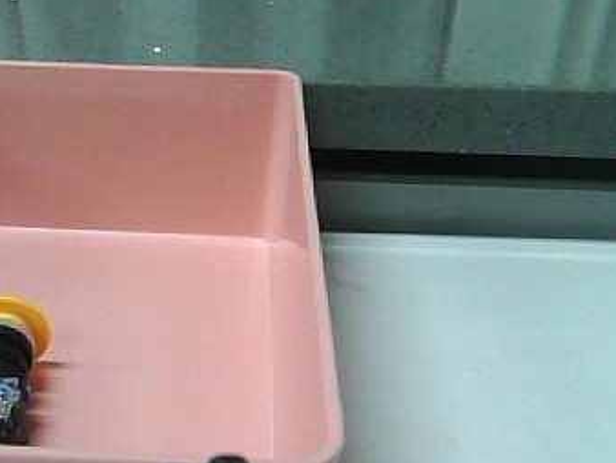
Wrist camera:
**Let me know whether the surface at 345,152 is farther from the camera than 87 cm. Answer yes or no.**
No.

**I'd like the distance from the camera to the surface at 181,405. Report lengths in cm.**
37.5 cm.

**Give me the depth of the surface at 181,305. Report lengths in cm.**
45.0 cm.

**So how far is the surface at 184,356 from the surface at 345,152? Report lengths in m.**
0.178 m.

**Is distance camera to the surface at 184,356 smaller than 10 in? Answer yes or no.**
No.

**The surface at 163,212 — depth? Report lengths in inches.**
20.1 in.

